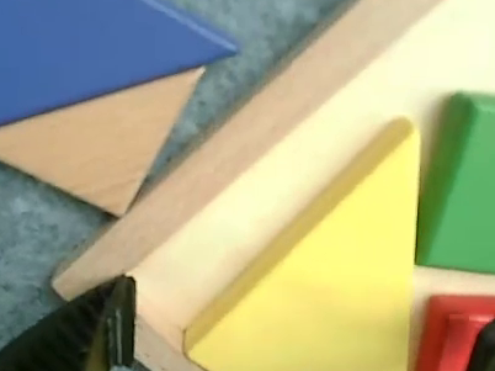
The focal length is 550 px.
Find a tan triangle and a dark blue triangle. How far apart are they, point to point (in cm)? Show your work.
Tan triangle: at (99, 138), depth ≈ 10.5 cm
Dark blue triangle: at (44, 25), depth ≈ 9.6 cm
Offset in the image plane ≈ 2.1 cm
Depth offset = 10.5 - 9.6 = 0.9 cm
Total distance = √(offset in the image plane² + depth offset²) = √(2.1² + 0.9²) = 2.3 cm
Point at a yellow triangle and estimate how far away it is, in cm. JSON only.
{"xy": [314, 334], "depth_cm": 12.0}
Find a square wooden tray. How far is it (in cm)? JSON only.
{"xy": [278, 125], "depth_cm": 10.3}
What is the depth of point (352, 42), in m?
0.10
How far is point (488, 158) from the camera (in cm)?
10.2
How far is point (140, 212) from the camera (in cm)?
11.1
